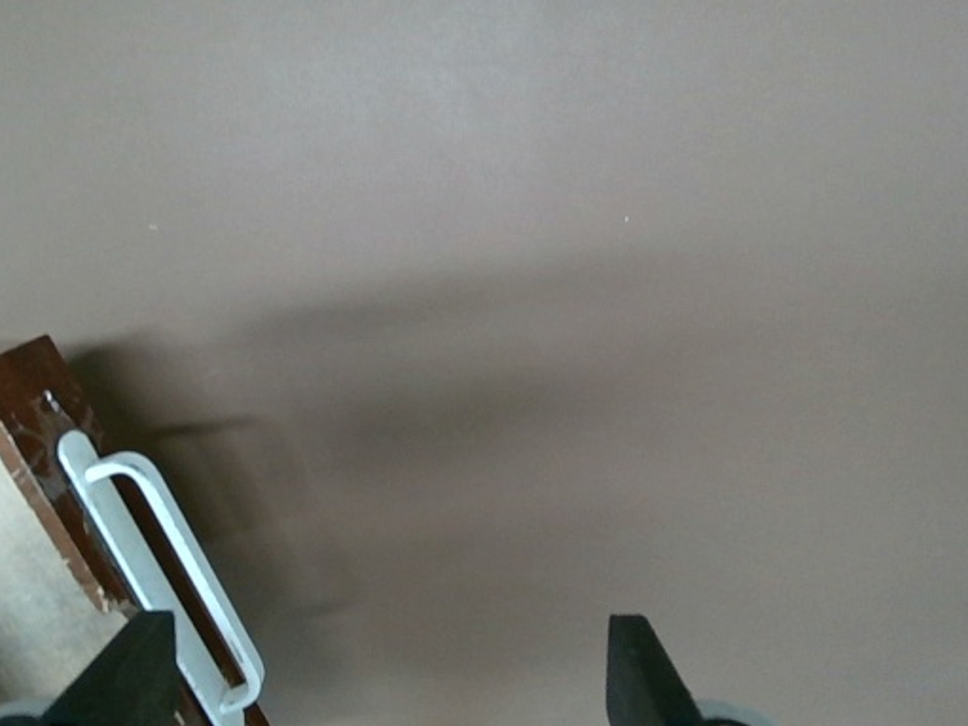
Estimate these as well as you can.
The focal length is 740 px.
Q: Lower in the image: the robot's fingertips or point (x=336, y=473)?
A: the robot's fingertips
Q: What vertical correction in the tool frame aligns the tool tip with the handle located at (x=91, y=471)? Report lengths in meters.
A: down by 0.049
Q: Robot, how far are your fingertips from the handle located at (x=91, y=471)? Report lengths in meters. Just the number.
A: 0.293
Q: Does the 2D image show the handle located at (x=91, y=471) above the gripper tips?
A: yes
